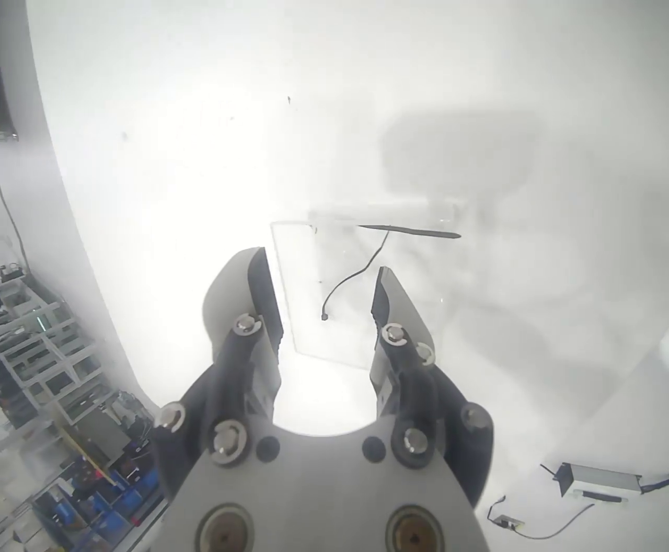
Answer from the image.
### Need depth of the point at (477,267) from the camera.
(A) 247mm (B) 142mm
(B) 142mm

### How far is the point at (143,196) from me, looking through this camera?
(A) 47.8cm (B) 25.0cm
(B) 25.0cm

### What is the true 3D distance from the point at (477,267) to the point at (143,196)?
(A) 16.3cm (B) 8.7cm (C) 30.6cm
(C) 30.6cm

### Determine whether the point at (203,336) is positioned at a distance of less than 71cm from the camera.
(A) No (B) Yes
(B) Yes

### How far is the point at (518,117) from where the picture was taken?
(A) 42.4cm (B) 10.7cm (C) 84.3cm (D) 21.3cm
(B) 10.7cm

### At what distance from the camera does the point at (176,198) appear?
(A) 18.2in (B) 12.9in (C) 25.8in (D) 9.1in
(D) 9.1in

